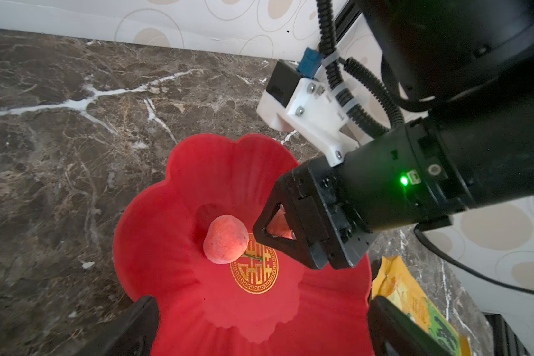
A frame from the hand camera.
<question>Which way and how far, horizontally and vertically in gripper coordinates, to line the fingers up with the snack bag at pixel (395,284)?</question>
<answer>7.4 in to the right, 6.7 in down</answer>
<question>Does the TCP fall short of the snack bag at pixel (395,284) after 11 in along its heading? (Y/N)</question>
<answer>N</answer>
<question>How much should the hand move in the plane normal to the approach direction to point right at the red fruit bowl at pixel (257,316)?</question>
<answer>0.2 in to the left, 4.5 in down</answer>
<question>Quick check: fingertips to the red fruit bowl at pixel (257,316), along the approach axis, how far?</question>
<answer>roughly 2.8 in</answer>
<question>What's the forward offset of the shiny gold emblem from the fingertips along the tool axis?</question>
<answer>roughly 4.3 in</answer>
